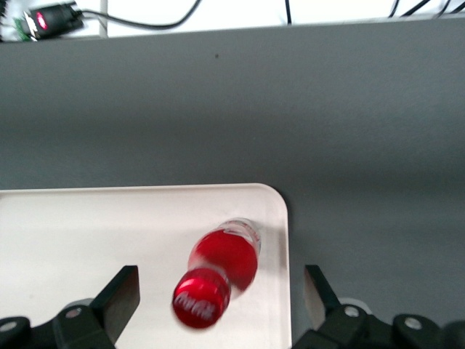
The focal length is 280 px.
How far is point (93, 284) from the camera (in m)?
0.32
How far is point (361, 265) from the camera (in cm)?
30.2
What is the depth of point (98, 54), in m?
0.34
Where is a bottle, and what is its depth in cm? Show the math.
Pixel: (223, 258)
Edge pixels: (192, 250), (240, 293)
Span in pixels = √((240 - 192)² + (293 - 250)²) = 64 px
True span ≈ 4.9 cm
Depth = focal length · true span / span in pixels = 280 · 4.9 / 64 = 21.4 cm
